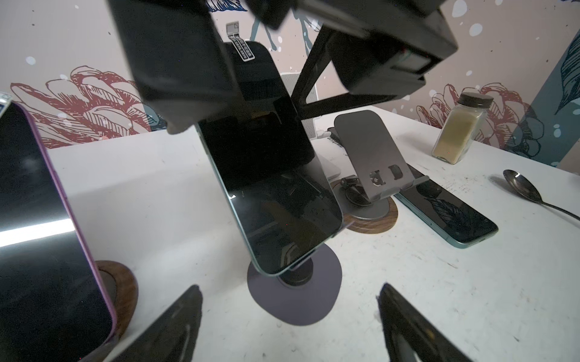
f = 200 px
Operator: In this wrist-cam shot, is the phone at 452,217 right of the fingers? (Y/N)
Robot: Y
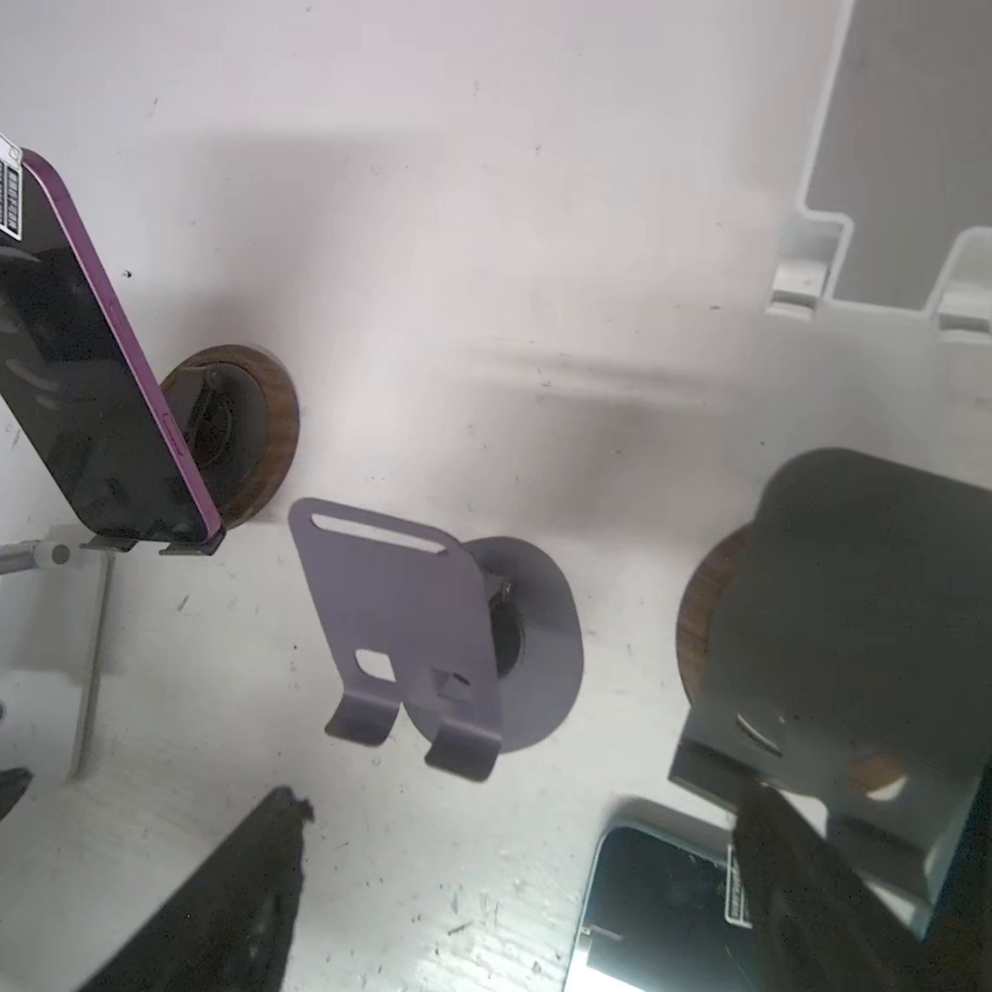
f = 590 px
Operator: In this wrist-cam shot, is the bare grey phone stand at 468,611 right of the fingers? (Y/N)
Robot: N
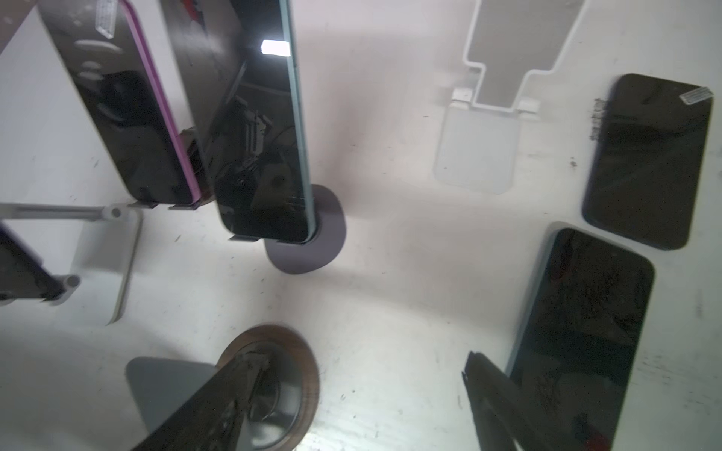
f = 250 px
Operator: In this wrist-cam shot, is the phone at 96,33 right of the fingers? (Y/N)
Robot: N
